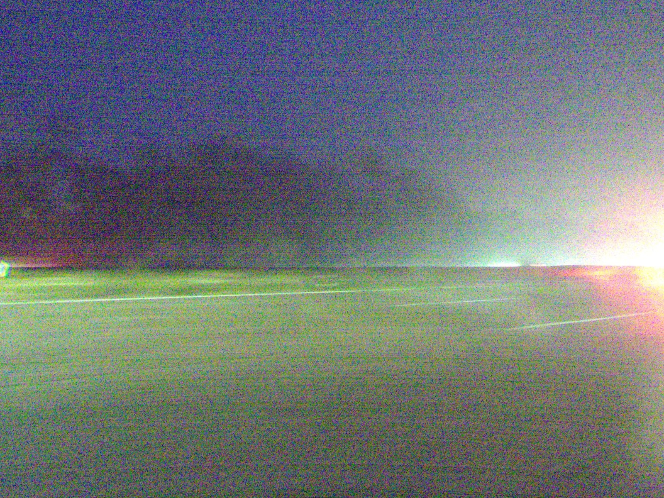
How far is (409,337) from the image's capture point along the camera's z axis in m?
7.11

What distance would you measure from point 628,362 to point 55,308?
10884 millimetres

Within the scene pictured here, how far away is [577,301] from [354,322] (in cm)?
851

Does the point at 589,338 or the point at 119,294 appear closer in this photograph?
the point at 589,338

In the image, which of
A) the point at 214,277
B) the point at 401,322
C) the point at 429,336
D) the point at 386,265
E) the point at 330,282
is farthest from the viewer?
the point at 386,265

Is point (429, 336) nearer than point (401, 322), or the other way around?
point (429, 336)

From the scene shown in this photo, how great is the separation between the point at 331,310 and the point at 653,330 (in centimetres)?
674

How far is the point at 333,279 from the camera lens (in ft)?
53.9

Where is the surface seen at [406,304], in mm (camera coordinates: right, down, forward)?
(2026, 1463, 11194)

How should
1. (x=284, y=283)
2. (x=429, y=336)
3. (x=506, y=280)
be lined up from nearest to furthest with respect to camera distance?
(x=429, y=336), (x=284, y=283), (x=506, y=280)

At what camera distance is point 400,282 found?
1812 centimetres

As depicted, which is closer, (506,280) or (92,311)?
(92,311)

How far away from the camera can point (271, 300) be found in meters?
11.9

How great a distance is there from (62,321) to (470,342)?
7654 mm

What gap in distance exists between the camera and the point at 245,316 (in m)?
8.85

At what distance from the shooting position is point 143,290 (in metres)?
12.6

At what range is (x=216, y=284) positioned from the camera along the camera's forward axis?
45.5 feet

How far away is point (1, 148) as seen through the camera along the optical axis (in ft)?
5.28

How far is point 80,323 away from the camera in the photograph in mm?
7552

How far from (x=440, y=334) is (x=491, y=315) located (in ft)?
9.44

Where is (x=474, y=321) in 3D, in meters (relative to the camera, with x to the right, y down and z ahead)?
(3.09, 1.51, 8.95)

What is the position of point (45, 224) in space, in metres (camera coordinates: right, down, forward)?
(-23.84, -1.95, 33.40)

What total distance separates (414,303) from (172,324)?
690cm
